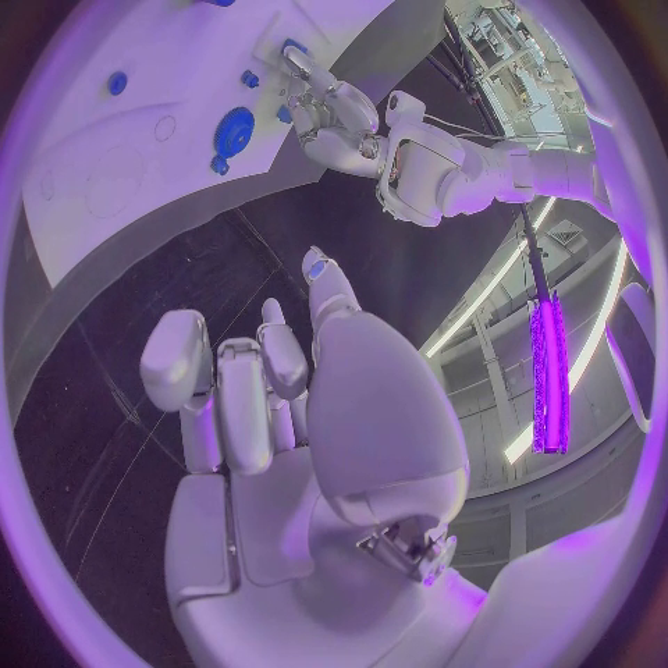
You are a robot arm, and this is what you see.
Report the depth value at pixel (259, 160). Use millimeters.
Maybe 278 millimetres.
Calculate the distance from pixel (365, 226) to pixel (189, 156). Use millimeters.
That's roughly 907 millimetres.
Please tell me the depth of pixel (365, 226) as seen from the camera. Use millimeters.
Looks like 925 millimetres.
